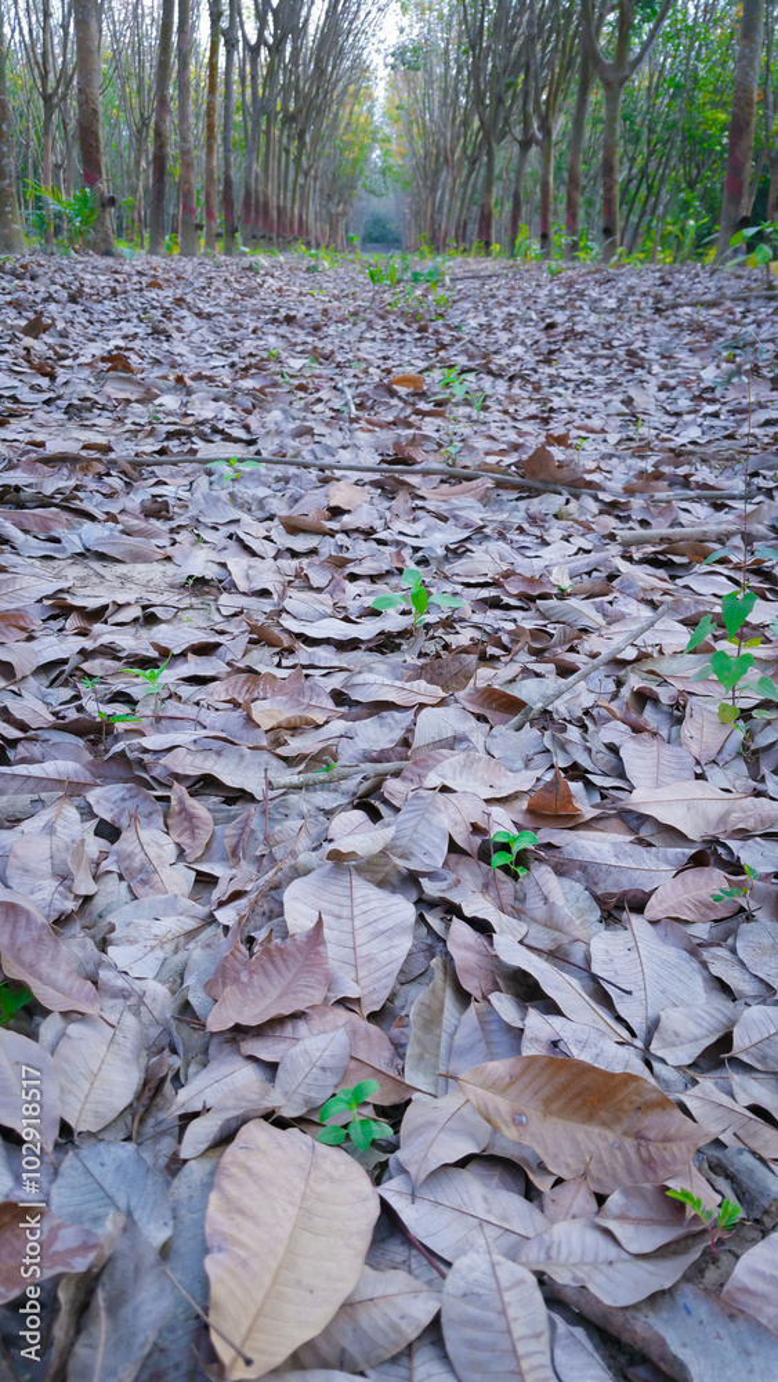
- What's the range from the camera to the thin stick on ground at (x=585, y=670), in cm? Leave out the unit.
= 93.9
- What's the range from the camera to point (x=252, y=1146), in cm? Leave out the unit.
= 54.5
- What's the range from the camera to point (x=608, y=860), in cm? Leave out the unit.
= 75.6
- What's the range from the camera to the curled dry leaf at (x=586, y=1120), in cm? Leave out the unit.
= 57.1
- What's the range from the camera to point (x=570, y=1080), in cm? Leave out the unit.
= 58.0
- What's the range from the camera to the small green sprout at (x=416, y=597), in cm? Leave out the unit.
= 101.6
